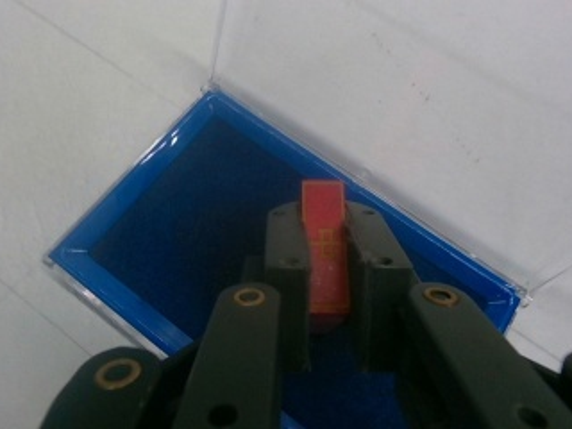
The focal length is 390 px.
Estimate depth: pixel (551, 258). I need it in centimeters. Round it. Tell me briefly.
Roughly 15 centimeters.

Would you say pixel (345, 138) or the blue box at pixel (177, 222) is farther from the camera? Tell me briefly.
Pixel (345, 138) lies farther out.

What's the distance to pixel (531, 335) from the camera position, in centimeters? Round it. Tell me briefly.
14 centimeters or so.

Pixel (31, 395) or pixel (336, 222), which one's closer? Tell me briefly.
I'd say pixel (336, 222).

